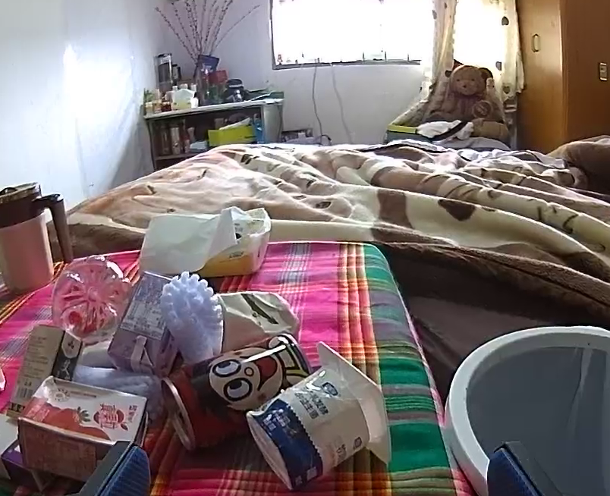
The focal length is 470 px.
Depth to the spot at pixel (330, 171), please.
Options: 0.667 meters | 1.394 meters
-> 1.394 meters
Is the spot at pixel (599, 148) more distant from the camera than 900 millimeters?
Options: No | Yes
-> Yes
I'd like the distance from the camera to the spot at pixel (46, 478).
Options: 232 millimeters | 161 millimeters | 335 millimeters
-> 232 millimeters
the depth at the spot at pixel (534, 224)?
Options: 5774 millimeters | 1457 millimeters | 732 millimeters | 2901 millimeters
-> 732 millimeters
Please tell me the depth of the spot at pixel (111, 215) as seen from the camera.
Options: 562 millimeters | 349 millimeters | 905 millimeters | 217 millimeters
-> 905 millimeters
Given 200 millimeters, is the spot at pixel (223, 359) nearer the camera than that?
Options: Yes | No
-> No
